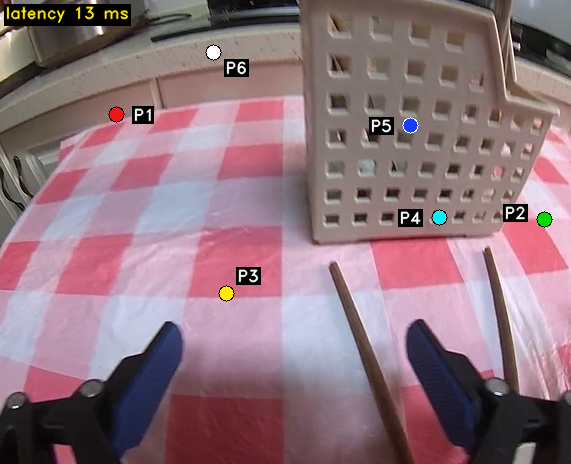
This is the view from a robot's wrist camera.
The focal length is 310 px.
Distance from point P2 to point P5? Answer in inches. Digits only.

7.6

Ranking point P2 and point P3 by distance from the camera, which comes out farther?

point P2

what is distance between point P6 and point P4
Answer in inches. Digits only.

12.3

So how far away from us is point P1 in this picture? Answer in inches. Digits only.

15.1

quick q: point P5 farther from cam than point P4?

No

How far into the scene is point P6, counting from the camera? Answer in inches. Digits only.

12.6

